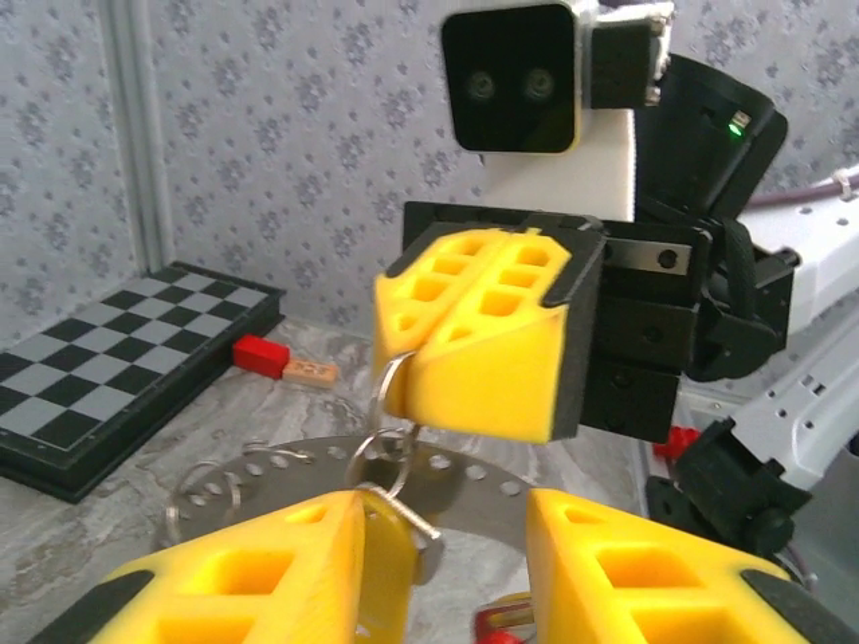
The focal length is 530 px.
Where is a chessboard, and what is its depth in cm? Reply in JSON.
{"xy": [94, 383], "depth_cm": 51.9}
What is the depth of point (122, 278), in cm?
79.1
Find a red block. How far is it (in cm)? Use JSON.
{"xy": [261, 356], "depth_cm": 61.8}
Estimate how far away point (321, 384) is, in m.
0.625
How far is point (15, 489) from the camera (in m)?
0.451
